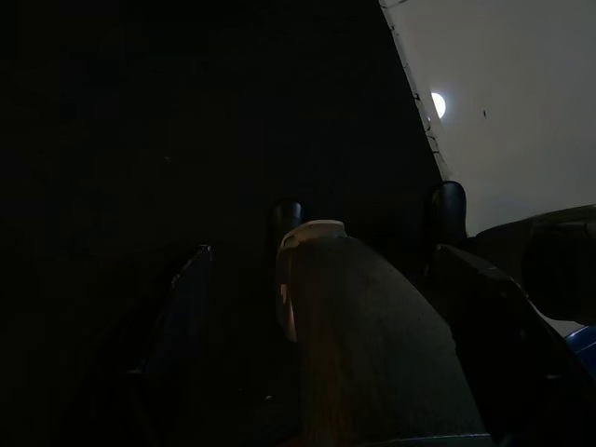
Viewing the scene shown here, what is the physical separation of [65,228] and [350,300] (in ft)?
1.893

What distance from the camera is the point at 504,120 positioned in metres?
0.653

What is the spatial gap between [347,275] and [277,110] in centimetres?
49.4

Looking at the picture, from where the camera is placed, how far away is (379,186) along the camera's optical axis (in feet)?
2.108

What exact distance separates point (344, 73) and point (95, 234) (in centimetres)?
47.3

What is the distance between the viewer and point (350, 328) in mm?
133

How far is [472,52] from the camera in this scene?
64.3 cm

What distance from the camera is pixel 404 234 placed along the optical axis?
0.656 metres

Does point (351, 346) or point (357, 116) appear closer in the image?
point (351, 346)

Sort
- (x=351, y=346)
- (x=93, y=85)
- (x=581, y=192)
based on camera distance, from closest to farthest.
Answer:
(x=351, y=346) < (x=93, y=85) < (x=581, y=192)

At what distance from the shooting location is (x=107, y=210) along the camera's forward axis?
587 millimetres

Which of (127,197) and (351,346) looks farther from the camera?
(127,197)

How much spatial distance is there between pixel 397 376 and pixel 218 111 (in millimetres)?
560

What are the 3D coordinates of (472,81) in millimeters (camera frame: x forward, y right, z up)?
(645, 293, 241)

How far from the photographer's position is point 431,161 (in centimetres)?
64.9

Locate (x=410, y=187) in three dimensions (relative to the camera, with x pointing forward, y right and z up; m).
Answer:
(0.650, 0.187, 0.060)

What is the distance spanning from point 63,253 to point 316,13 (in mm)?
550

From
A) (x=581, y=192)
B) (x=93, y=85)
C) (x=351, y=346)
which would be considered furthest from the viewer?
(x=581, y=192)

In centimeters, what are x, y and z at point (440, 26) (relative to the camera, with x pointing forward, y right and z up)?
(63.6, 23.5, 33.0)

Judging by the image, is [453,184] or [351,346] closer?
[351,346]

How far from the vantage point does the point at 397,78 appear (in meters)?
0.636

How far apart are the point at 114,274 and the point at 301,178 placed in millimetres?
334

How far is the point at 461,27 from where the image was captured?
0.639m
